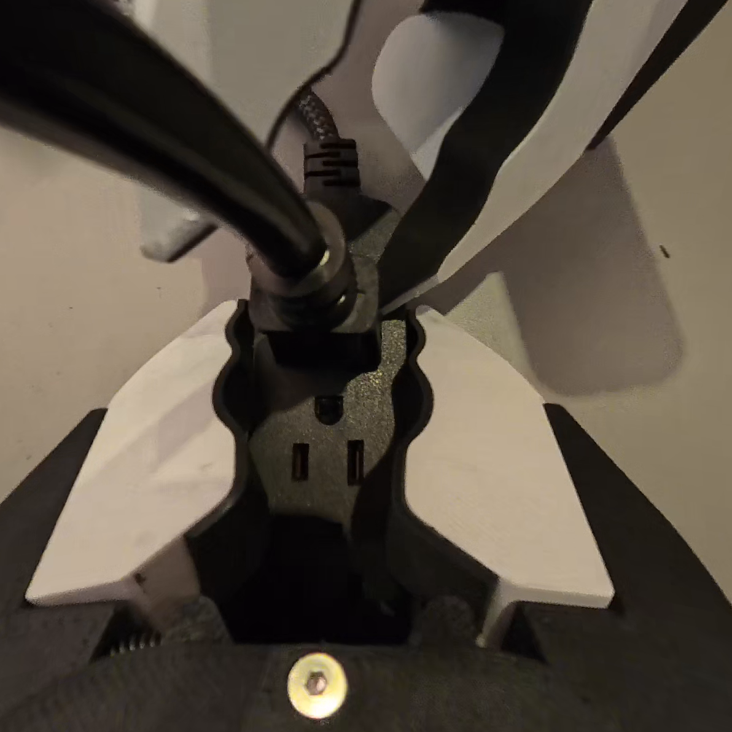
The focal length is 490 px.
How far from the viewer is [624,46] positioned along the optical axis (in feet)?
0.296

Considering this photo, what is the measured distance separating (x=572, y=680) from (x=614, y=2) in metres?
0.100

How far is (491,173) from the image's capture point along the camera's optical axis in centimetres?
9.6

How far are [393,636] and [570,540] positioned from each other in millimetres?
71

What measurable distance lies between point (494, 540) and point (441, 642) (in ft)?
0.055

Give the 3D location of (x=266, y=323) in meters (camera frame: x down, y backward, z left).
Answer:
(-0.009, -0.096, 0.020)

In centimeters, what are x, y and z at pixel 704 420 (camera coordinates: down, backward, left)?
(1.5, -15.1, -9.6)

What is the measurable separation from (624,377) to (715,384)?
2.7 centimetres

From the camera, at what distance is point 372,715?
0.050 metres

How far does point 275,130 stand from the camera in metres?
0.069

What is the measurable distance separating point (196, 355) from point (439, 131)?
0.076 m

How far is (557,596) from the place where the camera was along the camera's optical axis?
0.214 feet

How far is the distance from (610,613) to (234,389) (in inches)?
2.82

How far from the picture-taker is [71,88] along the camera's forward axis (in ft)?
0.105

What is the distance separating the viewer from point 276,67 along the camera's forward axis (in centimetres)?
6.2

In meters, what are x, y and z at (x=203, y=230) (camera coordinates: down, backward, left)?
(-0.022, -0.077, 0.027)

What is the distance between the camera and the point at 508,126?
0.095 metres

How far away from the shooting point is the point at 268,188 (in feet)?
0.179
